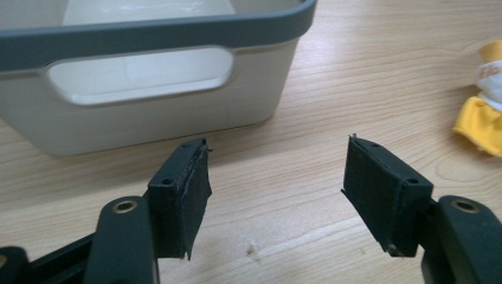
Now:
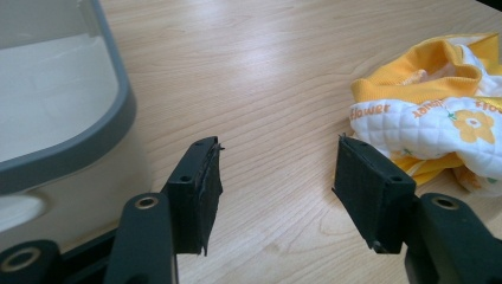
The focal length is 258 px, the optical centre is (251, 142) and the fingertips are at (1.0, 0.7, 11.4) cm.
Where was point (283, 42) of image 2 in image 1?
[388, 15]
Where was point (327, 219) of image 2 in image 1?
[442, 167]
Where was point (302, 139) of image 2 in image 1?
[414, 97]
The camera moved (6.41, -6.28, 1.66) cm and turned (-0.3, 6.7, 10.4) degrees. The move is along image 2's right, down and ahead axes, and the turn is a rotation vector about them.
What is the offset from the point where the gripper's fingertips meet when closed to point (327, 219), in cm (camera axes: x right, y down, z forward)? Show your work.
Match in image 1: (442, 167)
Lens distortion: small
With the camera's turn undone = (442, 167) rotated by (0.3, -6.7, -10.4) degrees = (400, 134)
Parallax in y = 134 - 219 = -85 px
Pixels from centre = 134 - 142 = -8 px
Depth = (focal length * move down - pixels from centre * move ahead) / parallax = (258 * (-6.28) - (-8) * 1.66) / (-85) = (-1620.24 - (-13.28)) / (-85) = -1606.96 / (-85) = 18.9 cm
Right of the camera = (x - centre x) * depth / focal length = (327 - 251) * 18.9 / 258 = 5.6 cm
Down from the camera = (y - centre y) * depth / focal length = (219 - 142) * 18.9 / 258 = 5.6 cm
From the fingertips = (right, down, depth) - fingertips = (5.6, 5.6, 18.9) - (1.0, 0.7, 11.4) = (4.6, 4.9, 7.5) cm
Between the fingers? no
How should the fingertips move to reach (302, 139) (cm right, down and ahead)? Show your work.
Match in image 1: (414, 97)
Lens distortion: small
With the camera's turn undone = (414, 97) rotated by (0.3, -6.7, -10.4) degrees = (365, 74)
Parallax in y = 74 - 139 = -65 px
Pixels from centre = 74 - 142 = -68 px
Depth = (focal length * move down - pixels from centre * move ahead) / parallax = (258 * (-6.28) - (-68) * 1.66) / (-65) = (-1620.24 - (-112.88)) / (-65) = -1507.36 / (-65) = 23.2 cm
Right of the camera = (x - centre x) * depth / focal length = (302 - 251) * 23.2 / 258 = 4.6 cm
Down from the camera = (y - centre y) * depth / focal length = (139 - 142) * 23.2 / 258 = -0.3 cm
From the fingertips = (right, down, depth) - fingertips = (4.6, -0.3, 23.2) - (1.0, 0.7, 11.4) = (3.6, -1.0, 11.8) cm
Between the fingers? no
